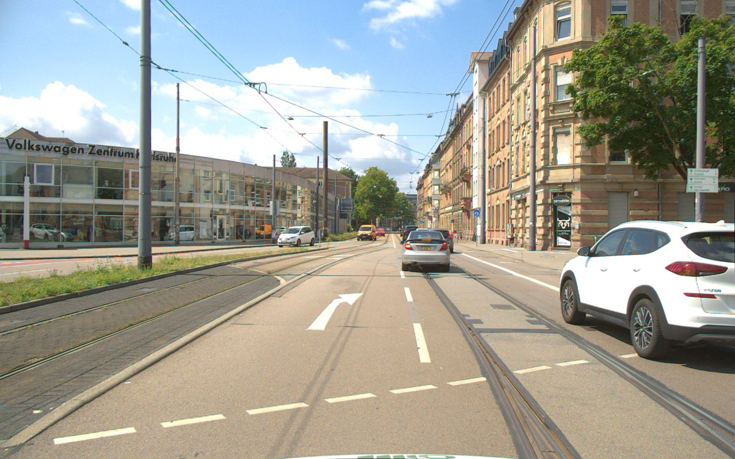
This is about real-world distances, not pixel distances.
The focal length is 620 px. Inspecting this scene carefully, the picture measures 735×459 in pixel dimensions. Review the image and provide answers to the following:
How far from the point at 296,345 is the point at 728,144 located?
90.6 ft

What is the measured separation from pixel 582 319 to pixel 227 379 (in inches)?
233

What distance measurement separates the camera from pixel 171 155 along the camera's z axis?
50.6 m

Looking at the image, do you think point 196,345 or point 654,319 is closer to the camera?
point 654,319

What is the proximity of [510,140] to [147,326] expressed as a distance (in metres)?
41.5

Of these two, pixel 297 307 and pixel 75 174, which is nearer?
pixel 297 307

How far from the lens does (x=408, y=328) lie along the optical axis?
383 inches

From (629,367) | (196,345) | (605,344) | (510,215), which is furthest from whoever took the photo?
(510,215)

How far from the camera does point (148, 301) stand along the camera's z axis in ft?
42.1

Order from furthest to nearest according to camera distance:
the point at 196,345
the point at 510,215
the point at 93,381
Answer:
the point at 510,215, the point at 196,345, the point at 93,381

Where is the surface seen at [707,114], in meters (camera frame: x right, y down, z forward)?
(13.68, -4.36, 25.34)

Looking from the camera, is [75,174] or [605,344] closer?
[605,344]

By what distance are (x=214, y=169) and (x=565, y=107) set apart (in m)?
31.4

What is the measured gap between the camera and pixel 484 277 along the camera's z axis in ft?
65.5

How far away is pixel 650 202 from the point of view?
35508 millimetres

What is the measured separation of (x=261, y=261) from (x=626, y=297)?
70.2ft

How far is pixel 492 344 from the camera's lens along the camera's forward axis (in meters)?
8.46

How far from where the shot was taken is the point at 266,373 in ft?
22.0

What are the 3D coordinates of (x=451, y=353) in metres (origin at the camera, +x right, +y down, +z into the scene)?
(1.00, 1.54, 7.83)

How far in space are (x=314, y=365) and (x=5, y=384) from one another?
123 inches

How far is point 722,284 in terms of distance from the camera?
6.57 m

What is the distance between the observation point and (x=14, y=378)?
21.1 ft

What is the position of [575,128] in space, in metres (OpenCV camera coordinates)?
(11.73, -5.40, 35.92)
